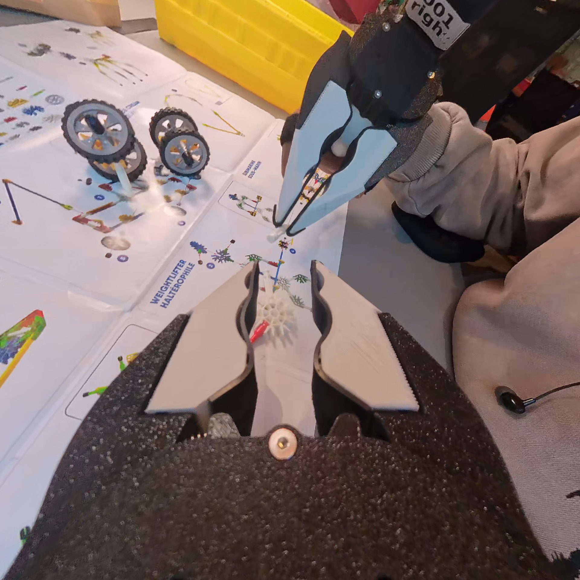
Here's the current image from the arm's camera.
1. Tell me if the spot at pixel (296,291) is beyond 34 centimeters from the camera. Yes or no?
No.
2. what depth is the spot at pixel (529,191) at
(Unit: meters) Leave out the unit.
0.298
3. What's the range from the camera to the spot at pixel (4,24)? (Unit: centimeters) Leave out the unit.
26.9
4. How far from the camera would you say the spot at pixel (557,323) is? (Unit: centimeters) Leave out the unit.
19.3
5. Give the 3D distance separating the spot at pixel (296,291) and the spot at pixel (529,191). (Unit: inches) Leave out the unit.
12.6
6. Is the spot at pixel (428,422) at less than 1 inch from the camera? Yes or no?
No.
